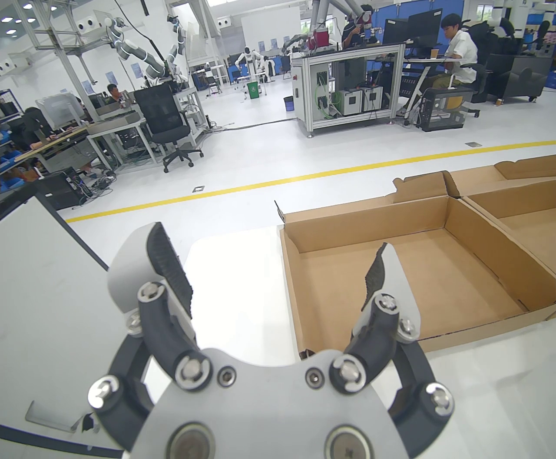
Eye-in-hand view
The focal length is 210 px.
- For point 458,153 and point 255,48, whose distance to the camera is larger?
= point 255,48
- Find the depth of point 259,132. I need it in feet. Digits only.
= 11.3
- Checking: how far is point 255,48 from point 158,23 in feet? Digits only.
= 9.0
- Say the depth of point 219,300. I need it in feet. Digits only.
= 1.2
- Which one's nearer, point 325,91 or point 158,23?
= point 325,91
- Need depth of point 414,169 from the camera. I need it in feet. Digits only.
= 6.2
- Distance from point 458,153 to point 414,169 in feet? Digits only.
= 1.9
